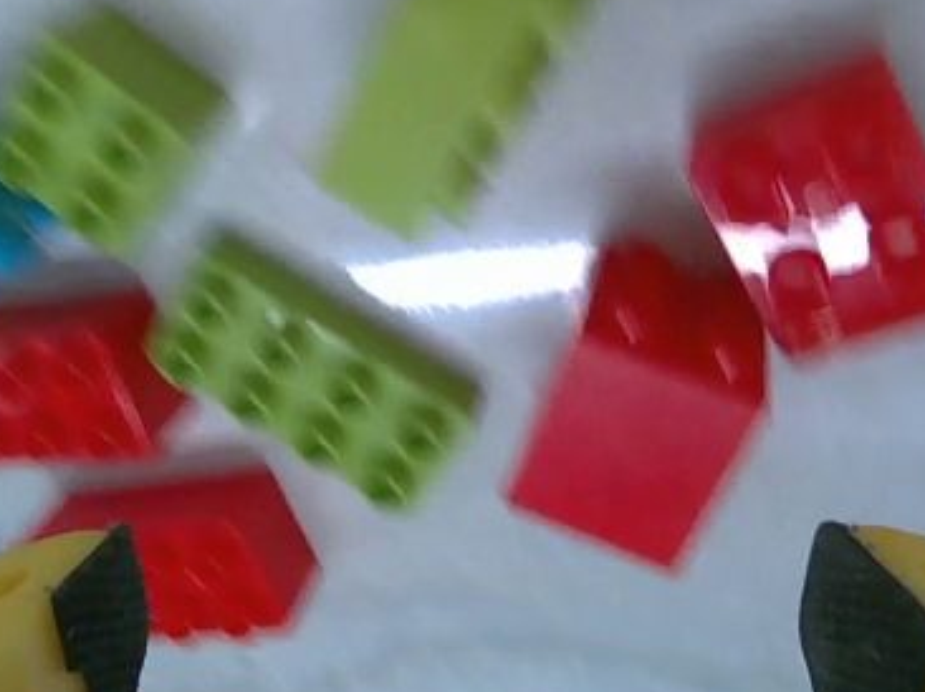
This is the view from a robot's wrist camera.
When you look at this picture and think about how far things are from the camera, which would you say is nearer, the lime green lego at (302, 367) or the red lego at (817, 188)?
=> the red lego
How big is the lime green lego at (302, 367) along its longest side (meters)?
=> approx. 0.060 m
